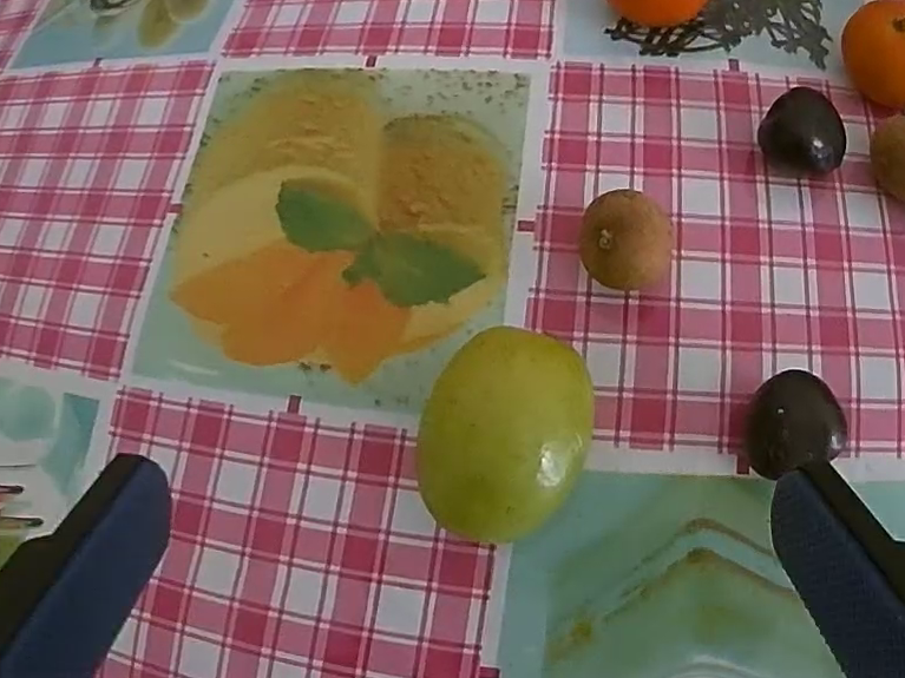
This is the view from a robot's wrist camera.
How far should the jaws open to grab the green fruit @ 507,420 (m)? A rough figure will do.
0.04

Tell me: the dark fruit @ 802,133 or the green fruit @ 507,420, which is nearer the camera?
green fruit

